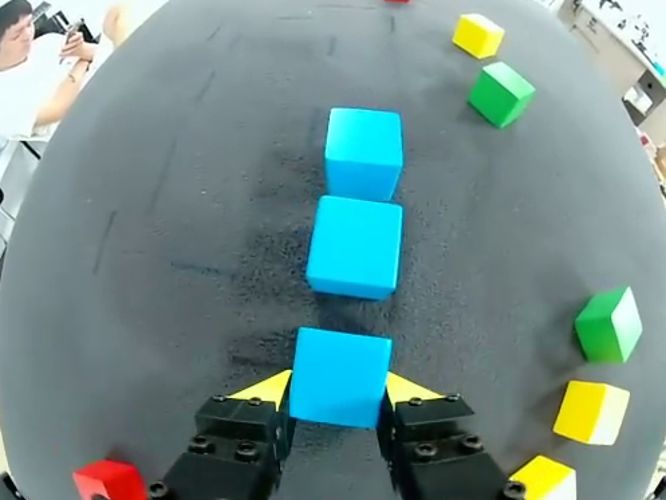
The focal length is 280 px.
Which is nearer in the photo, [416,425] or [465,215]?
[416,425]

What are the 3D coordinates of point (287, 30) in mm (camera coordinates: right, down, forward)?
(-39, -188, 185)

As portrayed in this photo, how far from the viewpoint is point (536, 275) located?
119mm

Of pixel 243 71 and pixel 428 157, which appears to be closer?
pixel 428 157

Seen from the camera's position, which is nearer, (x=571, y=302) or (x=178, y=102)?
(x=571, y=302)

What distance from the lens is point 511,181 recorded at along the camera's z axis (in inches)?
5.33

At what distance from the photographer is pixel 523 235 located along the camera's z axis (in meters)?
0.125

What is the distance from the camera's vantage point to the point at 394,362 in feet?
0.356

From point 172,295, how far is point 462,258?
5.46 inches

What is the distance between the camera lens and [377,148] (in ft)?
0.345

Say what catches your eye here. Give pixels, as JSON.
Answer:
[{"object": "red cube", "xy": [111, 484]}]

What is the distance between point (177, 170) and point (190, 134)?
0.027 metres

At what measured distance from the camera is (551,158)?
0.143m

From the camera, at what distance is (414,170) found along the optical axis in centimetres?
13.6

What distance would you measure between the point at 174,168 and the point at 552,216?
223 mm

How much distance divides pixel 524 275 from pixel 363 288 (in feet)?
0.294

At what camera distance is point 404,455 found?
56 mm

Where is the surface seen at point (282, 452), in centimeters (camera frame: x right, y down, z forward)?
(-1.6, 6.2, 6.9)
